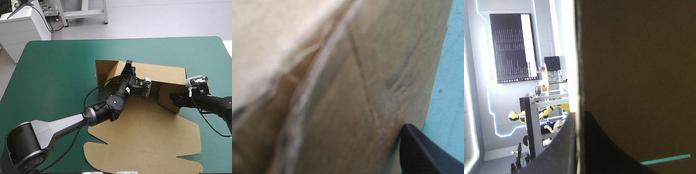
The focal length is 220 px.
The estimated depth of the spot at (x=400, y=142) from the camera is 5 inches.
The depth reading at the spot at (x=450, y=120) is 8 inches.
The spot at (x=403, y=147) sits 5 inches from the camera.
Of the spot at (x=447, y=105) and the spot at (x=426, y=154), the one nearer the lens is the spot at (x=426, y=154).
